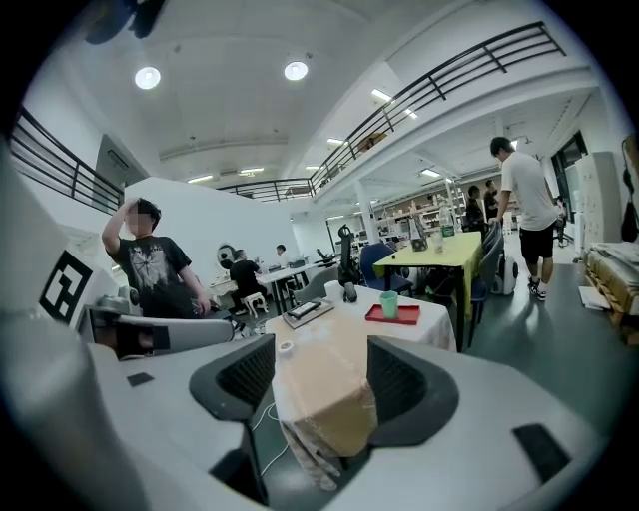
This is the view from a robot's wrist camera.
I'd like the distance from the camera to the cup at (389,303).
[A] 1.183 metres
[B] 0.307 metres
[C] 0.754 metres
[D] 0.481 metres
D
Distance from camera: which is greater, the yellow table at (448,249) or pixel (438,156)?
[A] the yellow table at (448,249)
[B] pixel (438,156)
B
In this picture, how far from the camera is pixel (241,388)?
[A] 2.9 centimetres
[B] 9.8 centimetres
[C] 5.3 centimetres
C
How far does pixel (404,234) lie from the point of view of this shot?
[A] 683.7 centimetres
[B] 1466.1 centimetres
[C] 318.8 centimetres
C
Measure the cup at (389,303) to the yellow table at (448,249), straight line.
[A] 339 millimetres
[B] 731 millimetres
B
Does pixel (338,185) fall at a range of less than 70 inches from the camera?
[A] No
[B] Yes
A
